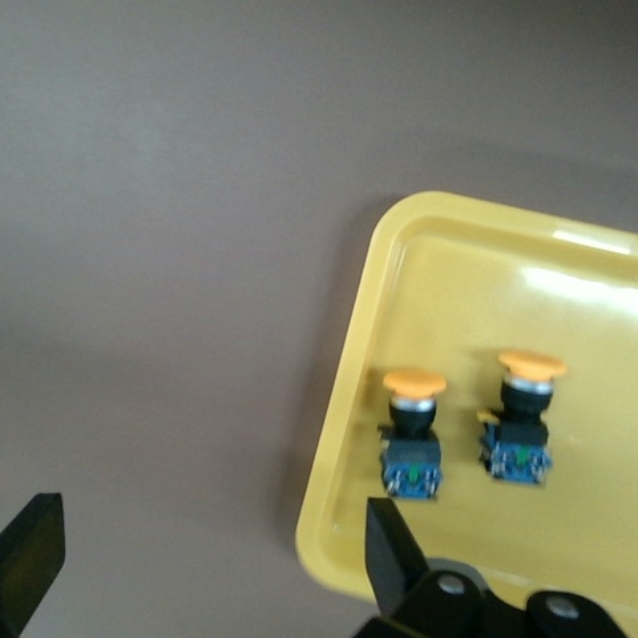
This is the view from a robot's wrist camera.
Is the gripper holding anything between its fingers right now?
No, nothing
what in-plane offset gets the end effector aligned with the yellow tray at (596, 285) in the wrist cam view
9.2 inches right / 2.5 inches up
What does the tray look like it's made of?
Glossy plastic
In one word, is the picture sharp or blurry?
Blurry
